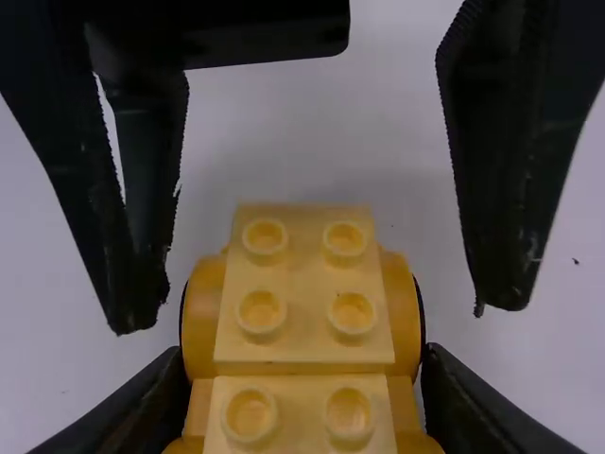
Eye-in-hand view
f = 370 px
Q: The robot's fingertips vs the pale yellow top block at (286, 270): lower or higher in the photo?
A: Lower.
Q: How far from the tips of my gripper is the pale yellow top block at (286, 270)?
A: ~3.2 centimetres.
